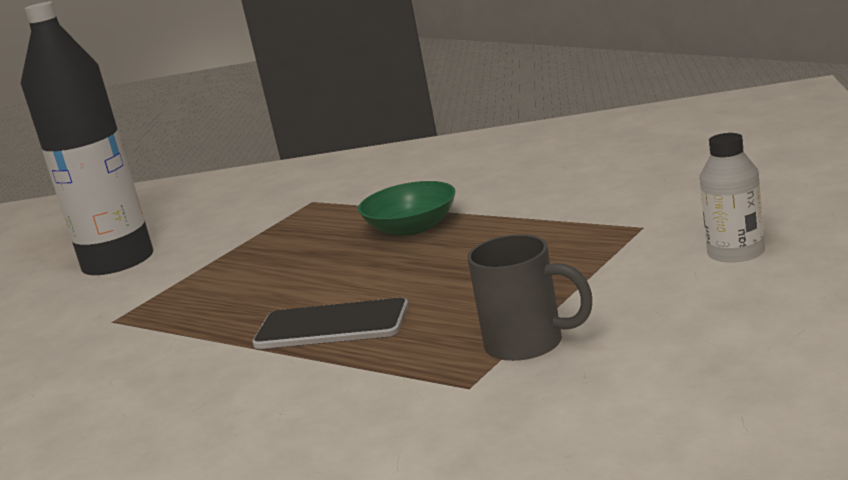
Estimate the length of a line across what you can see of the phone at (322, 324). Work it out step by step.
Real size ≈ 14.4 cm
Endpoints: (258, 331), (404, 316)
Size in pixels = √((404 - 258)² + (331 - 316)²) = 147 px
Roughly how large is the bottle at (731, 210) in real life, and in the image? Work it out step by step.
Real size ≈ 12.0 cm
Endpoints: (725, 133), (736, 261)
Size in pixels = √((736 - 725)² + (261 - 133)²) = 128 px
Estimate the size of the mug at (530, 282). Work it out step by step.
Real size ≈ 10.5 cm
Endpoints: (521, 234), (544, 353)
Size in pixels = √((544 - 521)² + (353 - 234)²) = 121 px
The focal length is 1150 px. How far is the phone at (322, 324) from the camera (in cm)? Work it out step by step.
Depth = focal length × real size / size in pixels = 1150 × 14.4 / 147 = 112.7 cm
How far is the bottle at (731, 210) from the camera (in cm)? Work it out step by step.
Depth = focal length × real size / size in pixels = 1150 × 12.0 / 128 = 107.8 cm
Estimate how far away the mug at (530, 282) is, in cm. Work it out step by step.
Depth = focal length × real size / size in pixels = 1150 × 10.5 / 121 = 99.8 cm
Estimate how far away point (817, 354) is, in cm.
89.6
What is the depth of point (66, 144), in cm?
129.2
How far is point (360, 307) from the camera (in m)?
1.112
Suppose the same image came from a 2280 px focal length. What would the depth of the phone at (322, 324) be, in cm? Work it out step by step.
Depth = focal length × real size / size in pixels = 2280 × 14.4 / 147 = 223.3 cm
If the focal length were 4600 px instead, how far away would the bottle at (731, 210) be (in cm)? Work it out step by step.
Depth = focal length × real size / size in pixels = 4600 × 12.0 / 128 = 431.2 cm
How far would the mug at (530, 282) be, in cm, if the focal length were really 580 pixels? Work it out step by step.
Depth = focal length × real size / size in pixels = 580 × 10.5 / 121 = 50.3 cm
